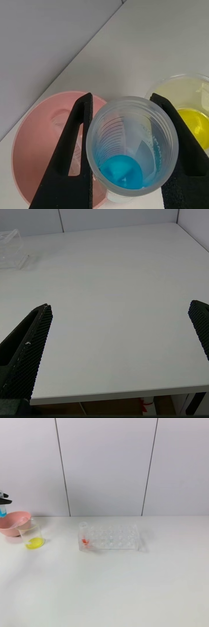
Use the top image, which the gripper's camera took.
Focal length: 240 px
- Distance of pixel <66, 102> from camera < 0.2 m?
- No
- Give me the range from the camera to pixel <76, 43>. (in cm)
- 39.3 cm or so.
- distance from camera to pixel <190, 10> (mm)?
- The camera is 370 mm from pixel <190, 10>.
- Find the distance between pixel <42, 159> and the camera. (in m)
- 0.333 m, roughly.
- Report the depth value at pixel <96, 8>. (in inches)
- Somewhere near 14.7 in.
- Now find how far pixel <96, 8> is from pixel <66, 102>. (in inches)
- Looks like 6.3 in.
